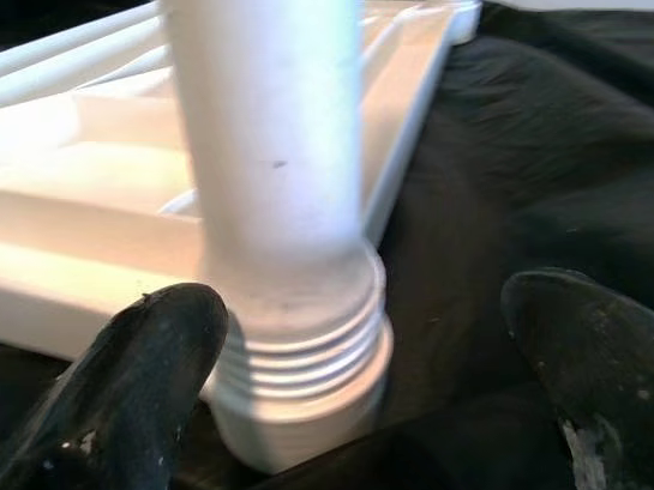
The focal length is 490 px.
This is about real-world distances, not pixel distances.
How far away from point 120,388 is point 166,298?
0.069ft

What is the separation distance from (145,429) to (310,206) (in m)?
0.045

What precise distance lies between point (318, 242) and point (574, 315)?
0.155 ft

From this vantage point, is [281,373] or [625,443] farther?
[281,373]

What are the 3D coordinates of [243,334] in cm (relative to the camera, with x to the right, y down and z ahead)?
(-1.8, 1.9, 10.2)

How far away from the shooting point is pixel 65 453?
2.17 inches

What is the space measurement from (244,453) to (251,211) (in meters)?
0.064

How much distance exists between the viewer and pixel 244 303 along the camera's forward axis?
0.101 m

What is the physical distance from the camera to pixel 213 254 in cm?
10.2

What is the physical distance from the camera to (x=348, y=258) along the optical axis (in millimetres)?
102

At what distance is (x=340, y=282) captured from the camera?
102 millimetres

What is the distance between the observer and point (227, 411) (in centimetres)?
11.1

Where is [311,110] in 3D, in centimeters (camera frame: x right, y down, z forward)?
(-0.3, -2.3, 8.1)

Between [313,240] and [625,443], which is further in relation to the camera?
[313,240]

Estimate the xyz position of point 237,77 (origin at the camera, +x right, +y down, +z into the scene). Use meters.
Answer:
(-0.014, -0.027, 0.077)

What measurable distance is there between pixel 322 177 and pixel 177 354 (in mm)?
37

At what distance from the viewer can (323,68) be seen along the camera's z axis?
0.080 meters

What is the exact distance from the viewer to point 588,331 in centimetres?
7.5

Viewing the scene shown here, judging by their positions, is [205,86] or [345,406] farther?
[345,406]

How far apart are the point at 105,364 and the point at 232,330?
0.125ft

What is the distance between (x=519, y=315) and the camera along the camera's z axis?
0.095 metres
